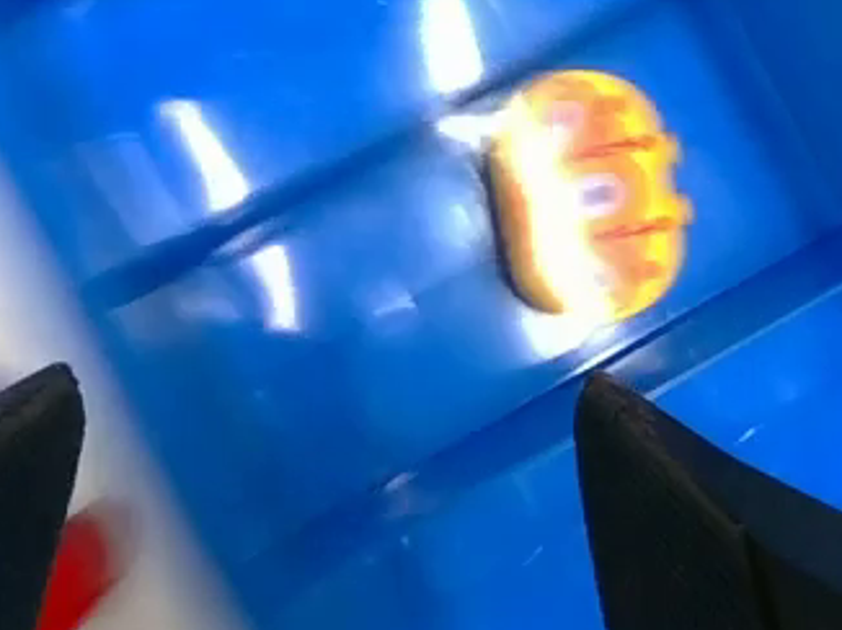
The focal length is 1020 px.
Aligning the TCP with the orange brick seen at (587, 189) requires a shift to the right.
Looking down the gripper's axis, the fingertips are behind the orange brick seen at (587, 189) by 10 centimeters.
